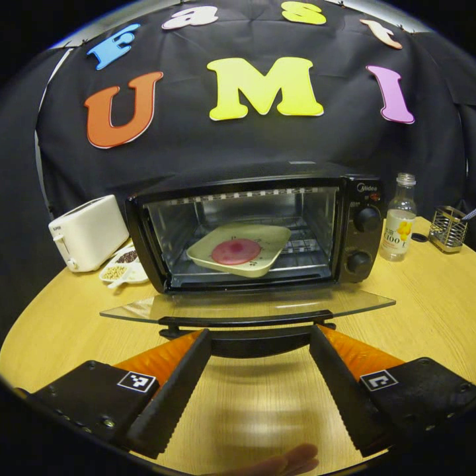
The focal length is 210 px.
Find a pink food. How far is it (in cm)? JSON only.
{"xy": [236, 250], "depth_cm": 32.5}
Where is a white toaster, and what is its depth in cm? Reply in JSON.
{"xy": [89, 232], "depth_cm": 36.9}
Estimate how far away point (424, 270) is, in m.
0.319
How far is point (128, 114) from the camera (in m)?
0.437
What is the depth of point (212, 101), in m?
0.472
